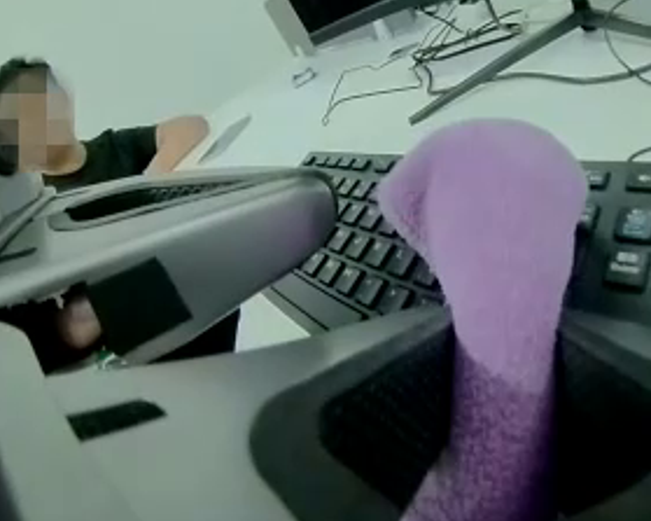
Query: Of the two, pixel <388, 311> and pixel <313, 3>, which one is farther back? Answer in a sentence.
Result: Pixel <313, 3> sits farther back.
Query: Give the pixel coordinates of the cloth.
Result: <488, 286>
